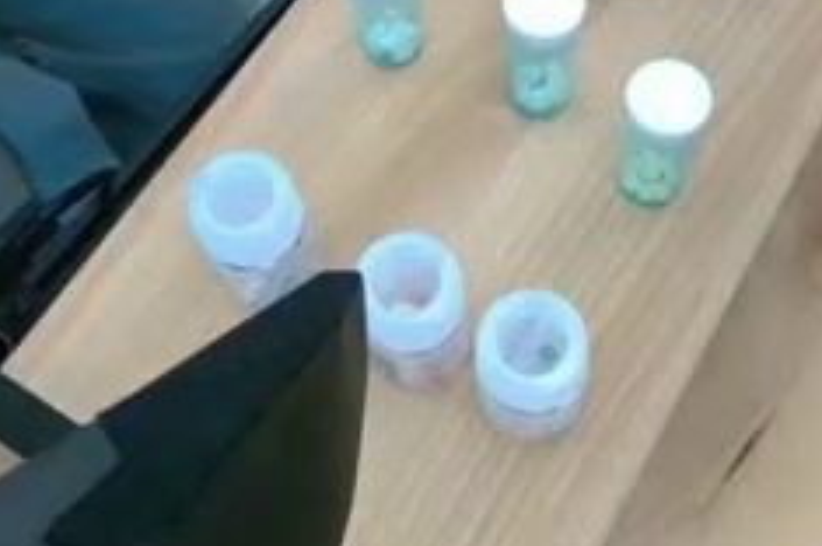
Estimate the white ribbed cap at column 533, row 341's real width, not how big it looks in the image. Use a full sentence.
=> The real width of the white ribbed cap at column 533, row 341 is roughly 3.1 centimetres.
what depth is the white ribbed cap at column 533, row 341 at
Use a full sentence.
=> Seen from the camera, the white ribbed cap at column 533, row 341 lies at a depth of 32.1 centimetres.
